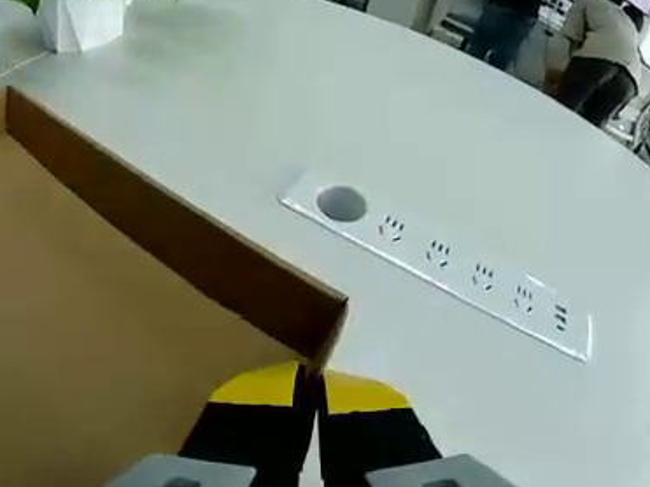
**Depth to the spot at pixel (102, 107), please. (Unit: cm) Number only.**
31.7

**Depth to the spot at pixel (375, 303), please. (Unit: cm) Number only.**
24.4

**Depth to the spot at pixel (176, 358), please. (Unit: cm) Number only.**
15.0

**Depth to the spot at pixel (584, 2), please. (Unit: cm) Number only.**
121.8

**Depth to the spot at pixel (330, 302), please. (Unit: cm) Number only.**
15.1

